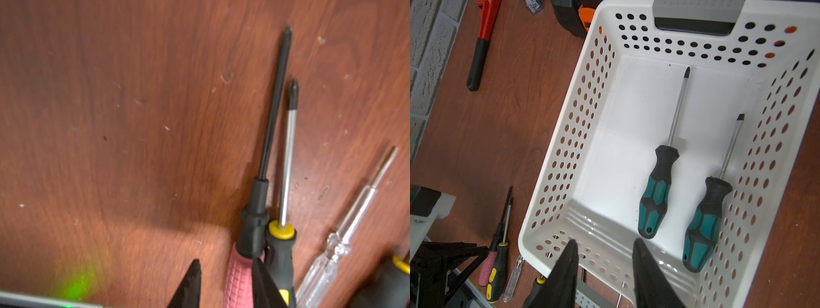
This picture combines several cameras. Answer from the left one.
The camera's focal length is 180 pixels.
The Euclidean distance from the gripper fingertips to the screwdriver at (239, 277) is 17 mm.
